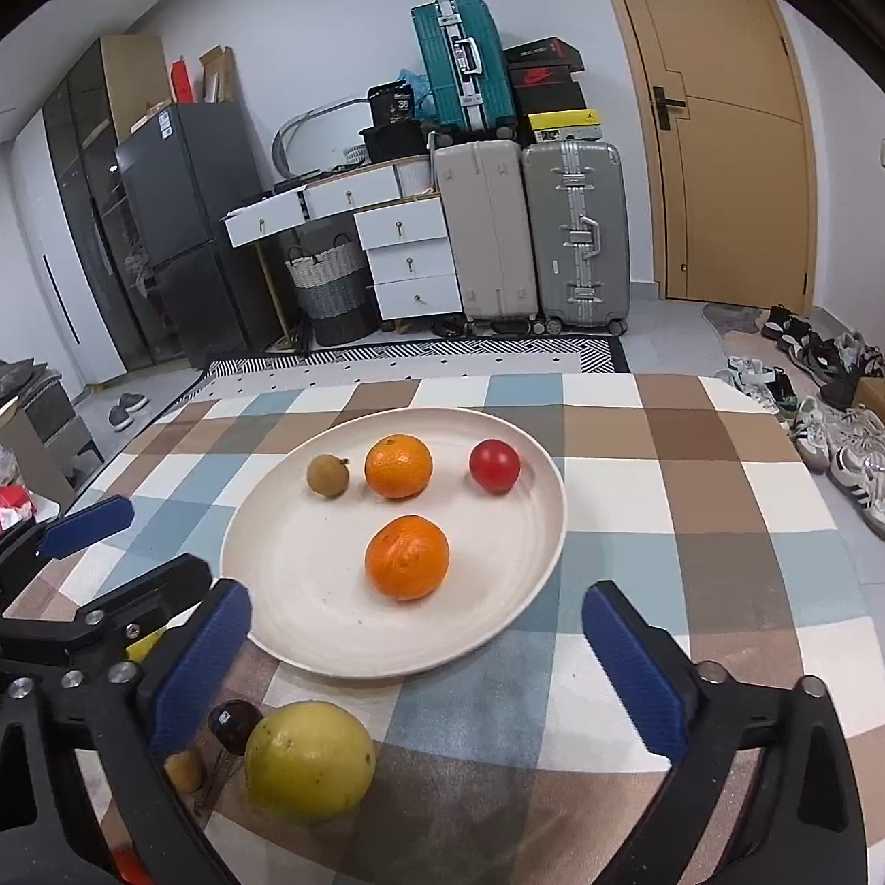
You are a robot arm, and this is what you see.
Across, is the small tan fruit located at [327, 474] bigger than 1 cm? Reply YES or NO. YES
distance from camera to the small tan fruit located at [327, 474] in cm? Roughly is fine. approx. 27 cm
Which of the cream plate or the large yellow-green fruit located at [308, 754] is the shorter distance from the camera? the large yellow-green fruit
